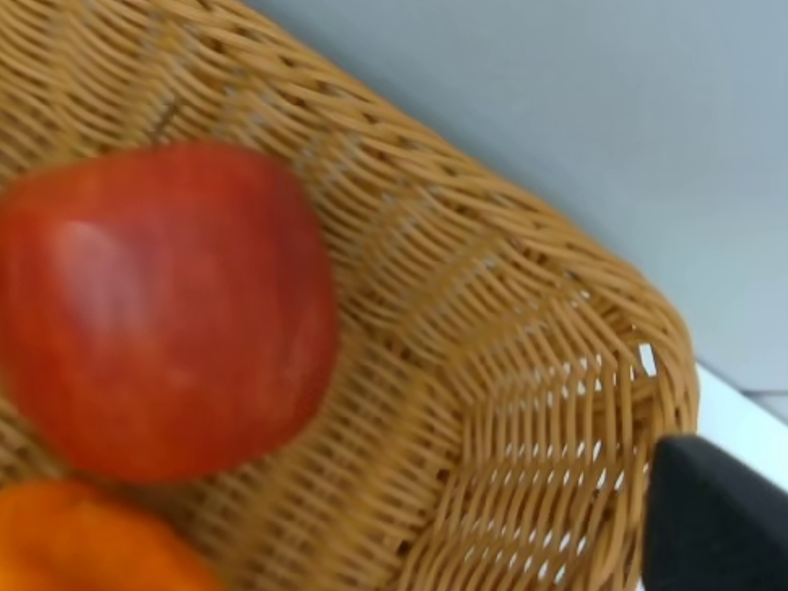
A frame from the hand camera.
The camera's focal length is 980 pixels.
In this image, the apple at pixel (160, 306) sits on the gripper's left.
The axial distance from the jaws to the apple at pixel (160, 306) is 7 centimeters.
